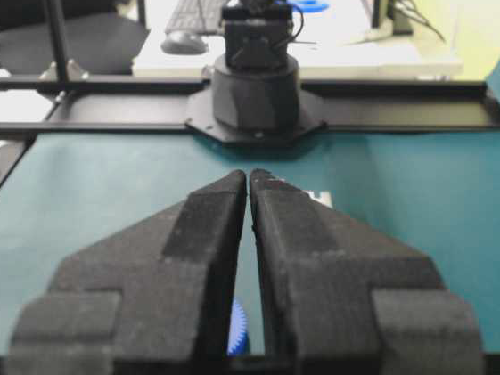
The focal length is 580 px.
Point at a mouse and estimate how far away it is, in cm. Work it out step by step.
Location: (184, 41)
Endpoints: (162, 42), (204, 42)
Apparent size = 204 - 162 = 42 px
Physical size ≈ 7.5 cm
Distance = focal length · physical size / apparent size = 580 · 7.5 / 42 = 103.6 cm
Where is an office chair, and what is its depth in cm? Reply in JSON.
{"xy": [104, 38], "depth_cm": 174.2}
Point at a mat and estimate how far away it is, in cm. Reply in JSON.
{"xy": [408, 196], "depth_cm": 59.6}
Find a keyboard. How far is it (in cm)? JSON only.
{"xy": [198, 10], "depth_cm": 125.4}
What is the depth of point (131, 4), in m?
2.42
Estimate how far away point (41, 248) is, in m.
0.52
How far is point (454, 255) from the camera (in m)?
0.52
